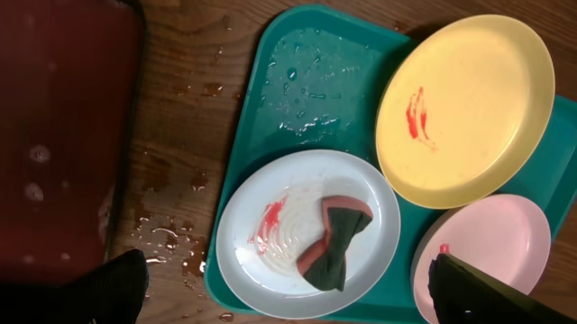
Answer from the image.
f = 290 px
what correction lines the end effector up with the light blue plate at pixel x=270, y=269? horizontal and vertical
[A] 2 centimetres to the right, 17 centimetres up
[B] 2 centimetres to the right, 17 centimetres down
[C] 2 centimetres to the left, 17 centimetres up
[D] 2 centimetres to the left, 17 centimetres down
[D]
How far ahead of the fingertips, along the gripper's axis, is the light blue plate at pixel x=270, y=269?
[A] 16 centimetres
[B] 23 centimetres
[A]
